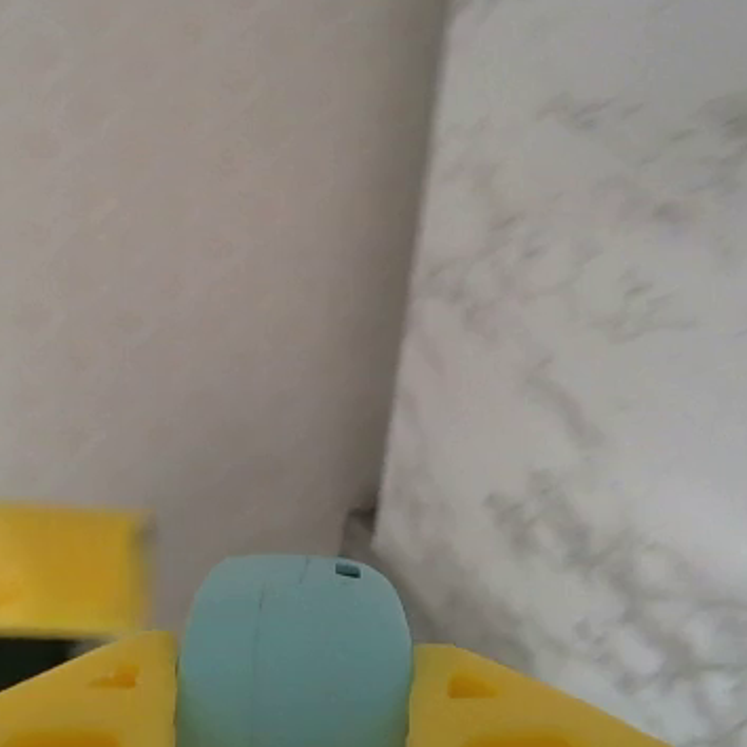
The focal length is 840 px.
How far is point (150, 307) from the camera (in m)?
0.694
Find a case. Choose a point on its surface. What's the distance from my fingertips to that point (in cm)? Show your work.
Where the fingertips would meet: at (290, 683), depth ≈ 9.3 cm
Case: at (292, 667), depth ≈ 7.9 cm
Ahead = object depth − fingertip depth = 7.9 − 9.3 = -1.4 cm
Right of the fingertips ≈ 0.0 cm
Down from the fingertips ≈ -0.7 cm
Total distance = √(ahead² + right² + down²) = √((-1.4)² + 0.0² + (-0.7)²) = 1.6 cm
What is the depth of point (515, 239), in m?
0.551
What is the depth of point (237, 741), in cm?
7.5
